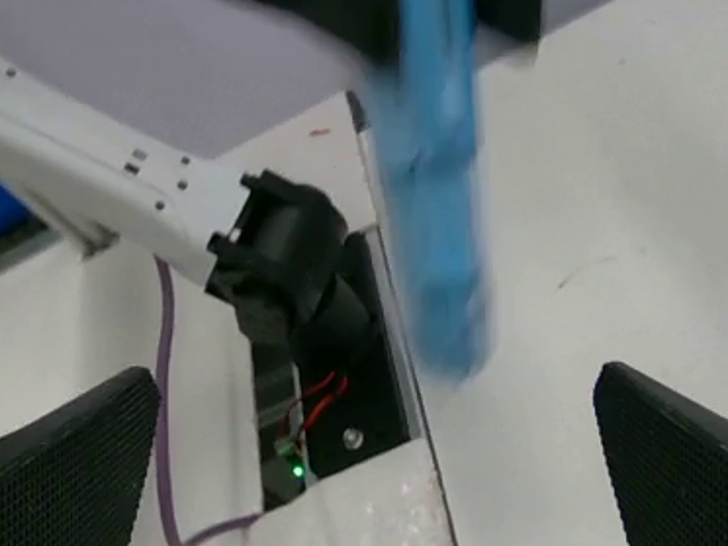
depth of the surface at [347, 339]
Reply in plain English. The camera is separated from the surface at [347, 339] by 53.0 centimetres.
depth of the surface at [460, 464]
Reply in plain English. The camera is separated from the surface at [460, 464] by 47.2 centimetres.
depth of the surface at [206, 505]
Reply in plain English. The camera is separated from the surface at [206, 505] by 54.2 centimetres.
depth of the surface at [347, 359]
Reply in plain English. The camera is separated from the surface at [347, 359] by 54.1 centimetres.
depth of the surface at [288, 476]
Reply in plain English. The camera is separated from the surface at [288, 476] by 52.4 centimetres.
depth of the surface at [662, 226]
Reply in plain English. The camera is separated from the surface at [662, 226] by 50.4 centimetres.
